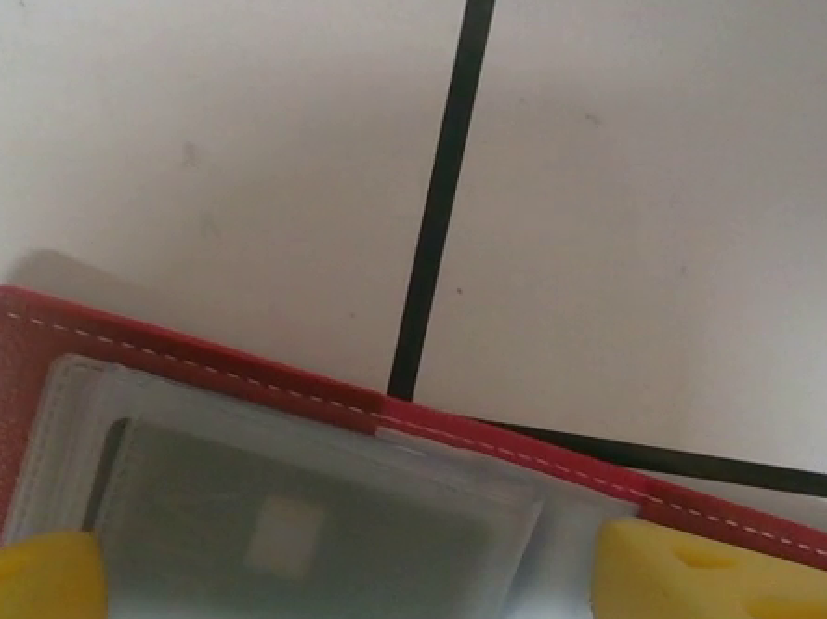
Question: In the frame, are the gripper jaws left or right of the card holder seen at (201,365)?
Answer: Right

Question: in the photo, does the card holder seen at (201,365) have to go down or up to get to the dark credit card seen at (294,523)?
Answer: Down

